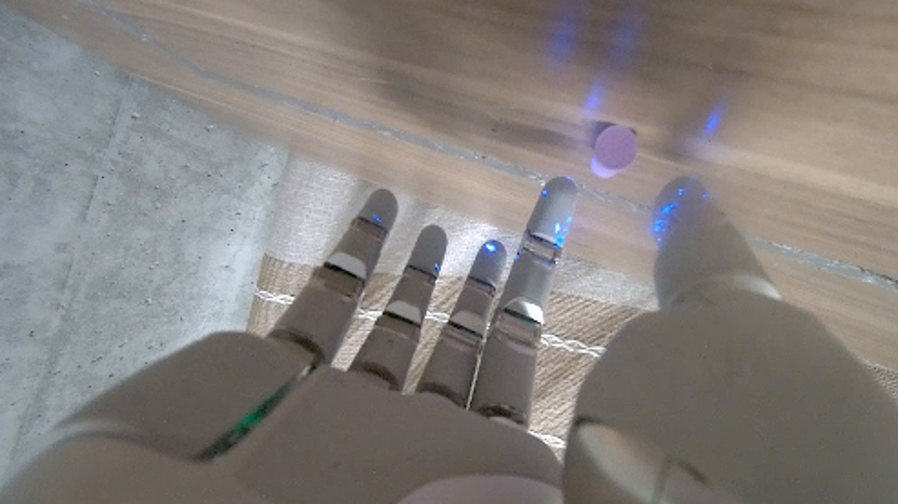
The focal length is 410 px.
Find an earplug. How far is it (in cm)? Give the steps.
Pixel: (612, 146)
Edges: (592, 147), (637, 156)
Size in the image = √((637 - 592)² + (156 - 147)²) = 46 px
True size ≈ 1.5 cm
Depth = focal length × true size / size in the image = 410 × 1.5 / 46 = 13.4 cm
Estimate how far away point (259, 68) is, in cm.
22.8
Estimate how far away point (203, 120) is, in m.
0.500
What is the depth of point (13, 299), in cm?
39.2
